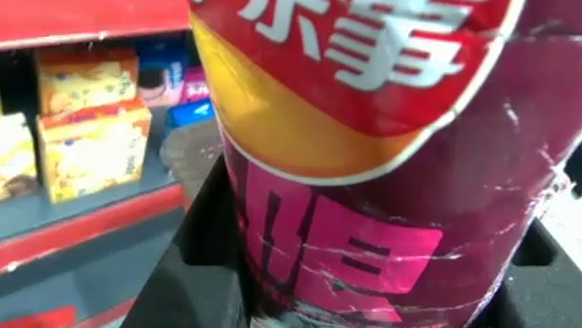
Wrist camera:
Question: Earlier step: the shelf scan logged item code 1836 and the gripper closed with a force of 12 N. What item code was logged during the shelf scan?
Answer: The shelf scan logged item code 1836.

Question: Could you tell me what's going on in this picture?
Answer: A purple container with a red and yellow logo is held close to the camera between dark gripper fingers, with red-edged shelves of colorful packages behind it.

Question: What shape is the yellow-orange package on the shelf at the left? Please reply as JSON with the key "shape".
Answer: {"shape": "box-like"}

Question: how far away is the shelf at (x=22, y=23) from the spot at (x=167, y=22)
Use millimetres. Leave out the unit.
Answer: 125

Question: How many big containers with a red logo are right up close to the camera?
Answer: Just one

